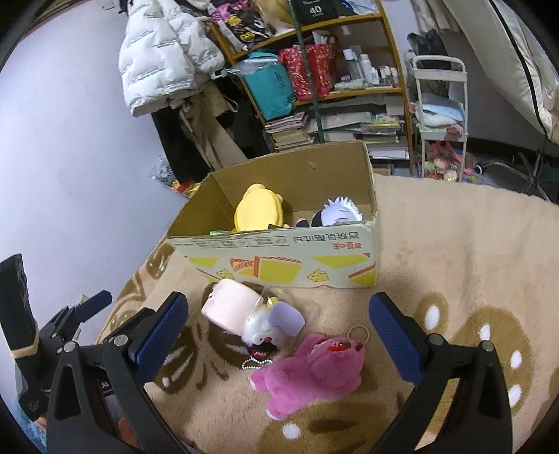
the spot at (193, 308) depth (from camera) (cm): 30.0
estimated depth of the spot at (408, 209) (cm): 27.7
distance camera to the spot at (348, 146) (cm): 24.8
